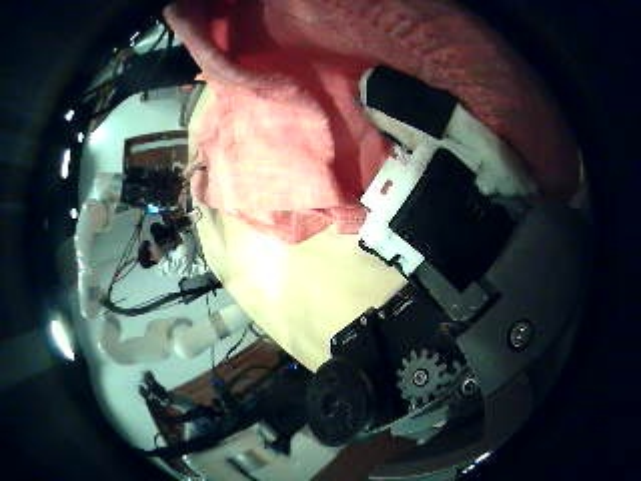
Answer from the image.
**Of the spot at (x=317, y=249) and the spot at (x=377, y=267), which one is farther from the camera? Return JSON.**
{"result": "spot at (x=317, y=249)"}

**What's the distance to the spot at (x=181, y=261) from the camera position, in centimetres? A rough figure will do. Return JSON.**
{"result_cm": 111}

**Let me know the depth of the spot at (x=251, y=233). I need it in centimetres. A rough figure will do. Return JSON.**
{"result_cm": 24}

